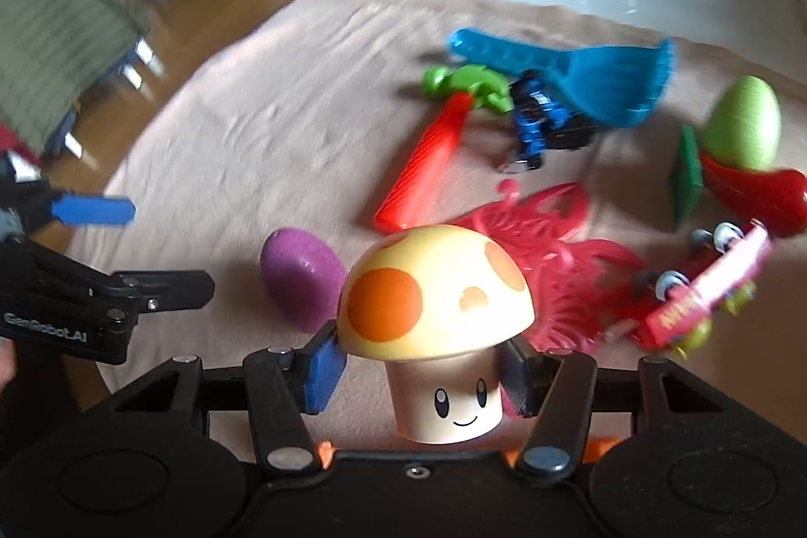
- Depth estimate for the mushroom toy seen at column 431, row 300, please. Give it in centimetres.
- 10.4 cm.
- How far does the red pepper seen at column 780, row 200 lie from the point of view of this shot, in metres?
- 0.179 m.
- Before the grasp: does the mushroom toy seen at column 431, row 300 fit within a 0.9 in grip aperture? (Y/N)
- N.
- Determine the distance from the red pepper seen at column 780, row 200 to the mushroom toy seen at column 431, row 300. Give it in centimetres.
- 21.2 cm.
